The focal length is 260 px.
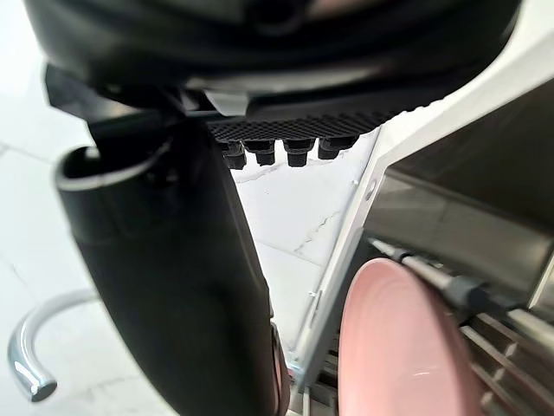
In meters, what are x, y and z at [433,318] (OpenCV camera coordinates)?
(0.073, 0.050, 0.124)

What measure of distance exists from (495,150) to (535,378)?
0.123m

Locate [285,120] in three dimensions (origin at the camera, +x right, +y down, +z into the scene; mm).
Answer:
(1, -22, 64)

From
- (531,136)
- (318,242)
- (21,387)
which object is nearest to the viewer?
(531,136)

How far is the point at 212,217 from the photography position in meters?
0.057

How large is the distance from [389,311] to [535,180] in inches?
5.26

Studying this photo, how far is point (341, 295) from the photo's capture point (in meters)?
0.277

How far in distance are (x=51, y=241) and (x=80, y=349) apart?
22.1 centimetres

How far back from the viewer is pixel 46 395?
21.0 centimetres

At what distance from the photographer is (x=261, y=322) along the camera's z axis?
0.074 metres

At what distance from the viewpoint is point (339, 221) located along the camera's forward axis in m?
0.436

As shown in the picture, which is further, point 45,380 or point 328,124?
point 45,380

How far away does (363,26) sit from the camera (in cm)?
3.9

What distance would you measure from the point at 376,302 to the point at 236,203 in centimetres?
18.5

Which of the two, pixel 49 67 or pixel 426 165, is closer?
pixel 49 67

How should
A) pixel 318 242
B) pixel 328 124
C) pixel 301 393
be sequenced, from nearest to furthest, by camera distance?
pixel 328 124 < pixel 301 393 < pixel 318 242

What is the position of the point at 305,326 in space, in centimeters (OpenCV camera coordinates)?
(4.2, 19.5, 45.0)

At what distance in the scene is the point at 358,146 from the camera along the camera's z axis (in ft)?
1.402

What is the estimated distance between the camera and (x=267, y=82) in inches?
1.87

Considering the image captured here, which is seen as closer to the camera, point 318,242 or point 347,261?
point 347,261

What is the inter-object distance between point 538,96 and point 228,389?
15.7 cm

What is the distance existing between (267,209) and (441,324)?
35.3 cm

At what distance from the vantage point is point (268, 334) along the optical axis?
0.257 ft
